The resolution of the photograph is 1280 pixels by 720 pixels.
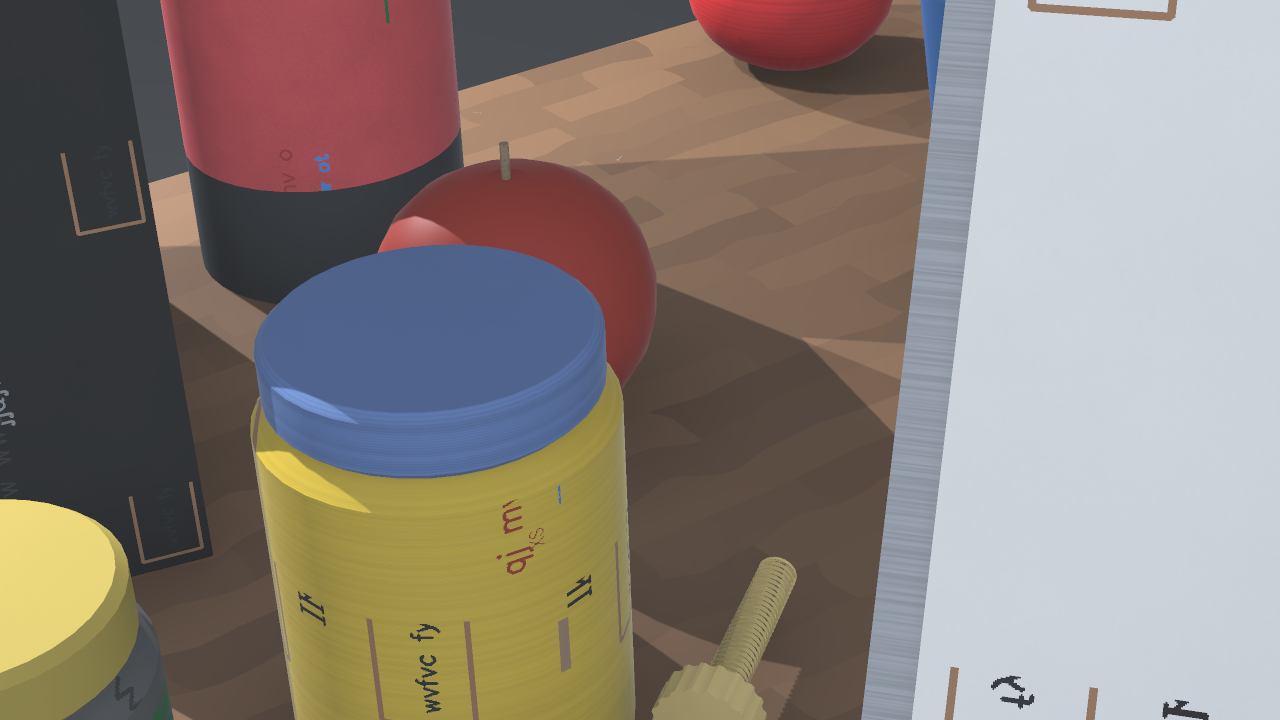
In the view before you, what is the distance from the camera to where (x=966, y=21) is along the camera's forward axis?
36.5 cm

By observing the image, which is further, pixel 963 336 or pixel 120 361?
pixel 120 361

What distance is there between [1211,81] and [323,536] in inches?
7.31

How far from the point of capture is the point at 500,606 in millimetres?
397

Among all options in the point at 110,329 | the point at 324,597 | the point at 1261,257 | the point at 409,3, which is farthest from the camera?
the point at 409,3

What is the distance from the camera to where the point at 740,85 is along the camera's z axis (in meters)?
0.767

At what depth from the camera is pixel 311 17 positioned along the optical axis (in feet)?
1.911

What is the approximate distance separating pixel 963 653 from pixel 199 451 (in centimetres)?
27.4

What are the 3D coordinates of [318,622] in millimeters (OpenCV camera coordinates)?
(-65, 53, 407)

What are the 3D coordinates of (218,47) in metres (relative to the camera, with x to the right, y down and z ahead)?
(-0.123, -0.092, 0.592)

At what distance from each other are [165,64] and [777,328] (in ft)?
6.550

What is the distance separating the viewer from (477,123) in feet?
2.444

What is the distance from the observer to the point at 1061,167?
0.360 meters

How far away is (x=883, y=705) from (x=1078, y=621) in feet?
0.124

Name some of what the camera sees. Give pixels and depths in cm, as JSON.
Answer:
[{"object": "bolt", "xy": [734, 656], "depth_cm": 45.7}]

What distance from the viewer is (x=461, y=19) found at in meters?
2.572

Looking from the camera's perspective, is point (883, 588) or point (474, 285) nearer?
point (883, 588)

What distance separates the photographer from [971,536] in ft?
1.182
